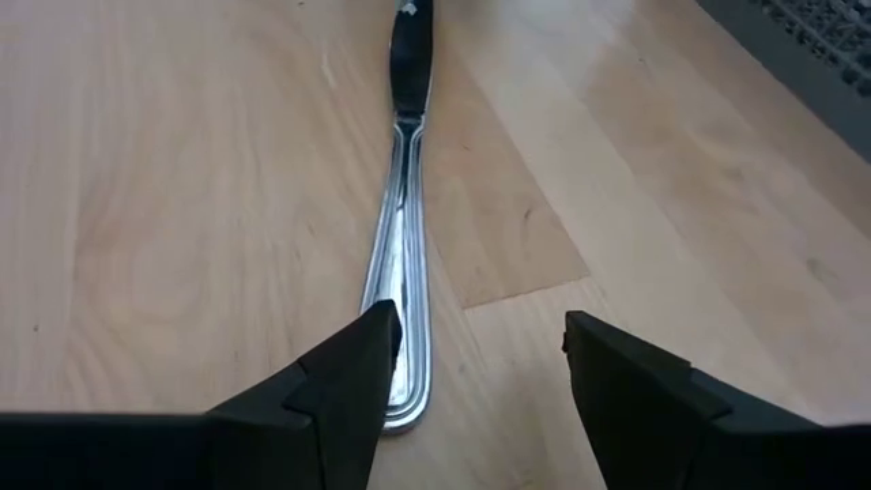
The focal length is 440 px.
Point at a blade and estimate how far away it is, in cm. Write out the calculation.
Position in the image: (415, 49)
Edge pixels: (391, 59), (430, 59)
Span in the image = 430 - 391 = 39 px
Real span ≈ 1.6 cm
Depth = focal length * real span / span in the image = 440 * 1.6 / 39 = 18.1 cm
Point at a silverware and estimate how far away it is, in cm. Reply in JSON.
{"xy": [398, 264], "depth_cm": 13.7}
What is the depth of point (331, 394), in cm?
6.3
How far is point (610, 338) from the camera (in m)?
0.086
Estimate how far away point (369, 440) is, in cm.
8.4
